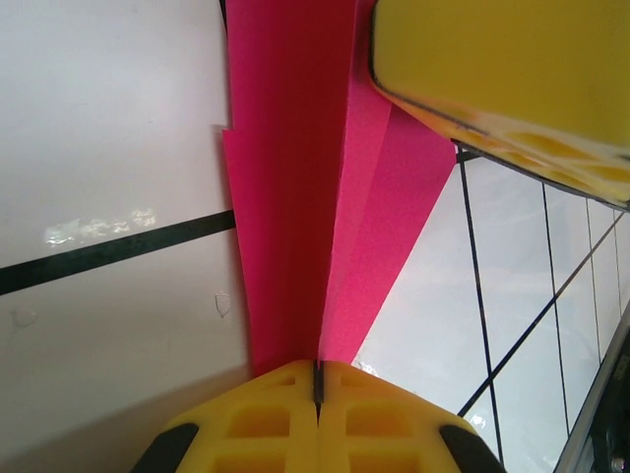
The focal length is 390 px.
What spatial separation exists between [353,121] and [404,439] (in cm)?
5.8

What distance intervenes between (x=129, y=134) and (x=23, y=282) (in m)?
0.031

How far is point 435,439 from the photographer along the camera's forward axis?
6.0 cm

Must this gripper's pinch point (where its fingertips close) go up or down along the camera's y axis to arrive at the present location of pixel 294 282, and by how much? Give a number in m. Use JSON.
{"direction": "up", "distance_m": 0.024}

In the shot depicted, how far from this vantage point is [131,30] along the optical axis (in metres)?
0.072

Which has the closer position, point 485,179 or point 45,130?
point 45,130

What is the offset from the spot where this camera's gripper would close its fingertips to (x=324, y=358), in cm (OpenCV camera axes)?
(0.1, -0.6, -0.3)

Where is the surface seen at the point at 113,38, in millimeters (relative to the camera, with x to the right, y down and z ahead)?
(-36, -36, 70)

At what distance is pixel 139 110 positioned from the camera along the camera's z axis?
7.3 cm

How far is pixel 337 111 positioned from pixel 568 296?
0.261 metres

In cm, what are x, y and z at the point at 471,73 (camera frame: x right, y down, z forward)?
(2.1, -2.2, 5.2)

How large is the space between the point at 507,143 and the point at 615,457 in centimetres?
39.4

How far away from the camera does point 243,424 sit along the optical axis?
7.2 centimetres

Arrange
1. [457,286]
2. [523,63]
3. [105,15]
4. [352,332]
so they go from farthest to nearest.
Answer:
[457,286]
[352,332]
[105,15]
[523,63]

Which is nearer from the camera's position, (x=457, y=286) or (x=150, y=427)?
(x=150, y=427)

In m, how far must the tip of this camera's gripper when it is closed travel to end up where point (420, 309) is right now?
0.058

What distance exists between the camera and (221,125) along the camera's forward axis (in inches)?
3.33

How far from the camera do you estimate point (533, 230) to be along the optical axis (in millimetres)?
217

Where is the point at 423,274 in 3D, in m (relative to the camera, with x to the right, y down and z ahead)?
(0.040, 0.013, 0.139)

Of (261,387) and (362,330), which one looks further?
(362,330)

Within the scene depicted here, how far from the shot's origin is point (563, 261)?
10.14 inches

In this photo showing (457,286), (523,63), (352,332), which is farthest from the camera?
(457,286)

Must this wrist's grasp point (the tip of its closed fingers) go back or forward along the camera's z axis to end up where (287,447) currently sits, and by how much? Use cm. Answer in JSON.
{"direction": "back", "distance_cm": 3.5}

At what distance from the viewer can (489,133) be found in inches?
2.54

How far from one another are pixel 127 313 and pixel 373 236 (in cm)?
7.0

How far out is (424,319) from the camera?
0.139 metres

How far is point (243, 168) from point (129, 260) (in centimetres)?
3.0
